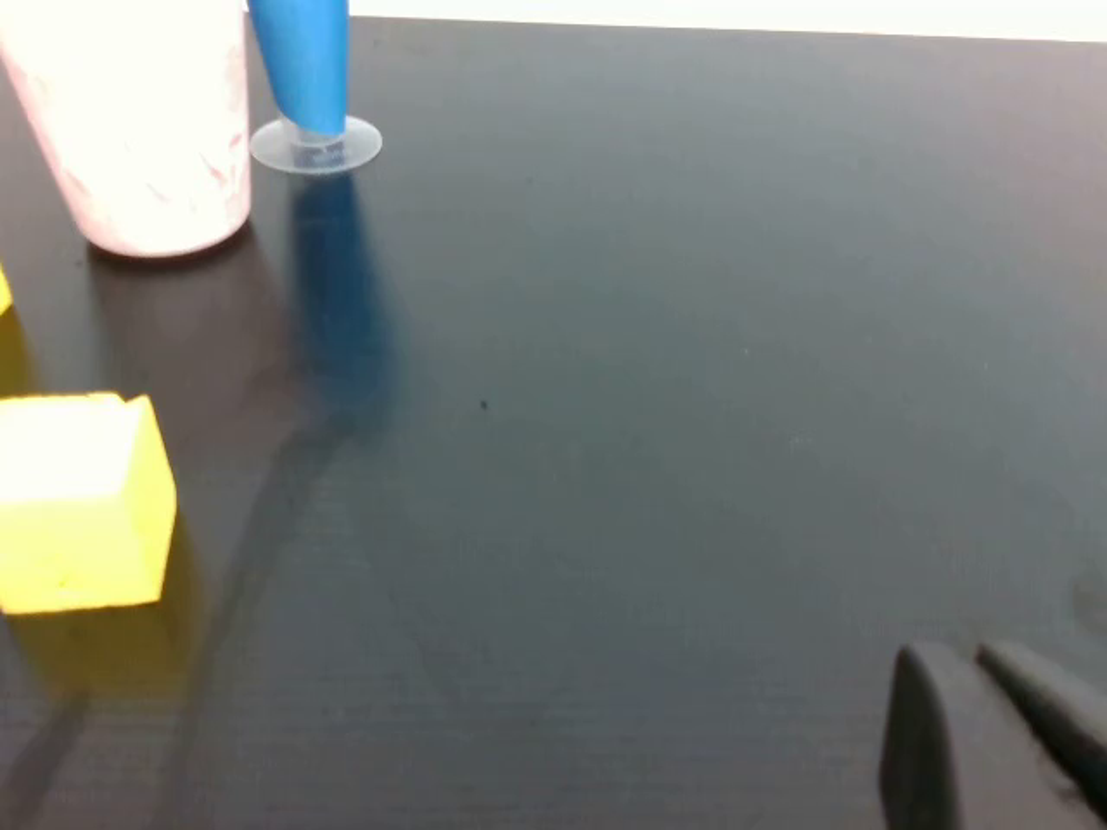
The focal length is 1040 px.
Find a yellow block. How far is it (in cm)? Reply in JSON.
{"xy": [87, 476], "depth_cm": 23.0}
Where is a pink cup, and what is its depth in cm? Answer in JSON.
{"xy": [128, 85], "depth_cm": 32.3}
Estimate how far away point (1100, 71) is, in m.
0.524
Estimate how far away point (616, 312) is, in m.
0.359
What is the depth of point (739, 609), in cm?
26.4
